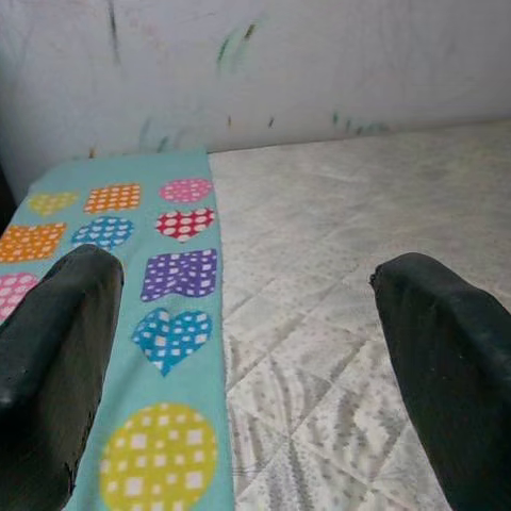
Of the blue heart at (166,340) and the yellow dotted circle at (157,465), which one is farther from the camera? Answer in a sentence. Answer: Between the yellow dotted circle at (157,465) and the blue heart at (166,340), the greater distance from the camera belongs to the blue heart.
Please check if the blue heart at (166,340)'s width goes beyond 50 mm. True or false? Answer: true
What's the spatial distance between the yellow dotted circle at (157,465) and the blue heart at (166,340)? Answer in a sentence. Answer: As the crow flies, the yellow dotted circle at (157,465) to the blue heart at (166,340) is 0.195 m.
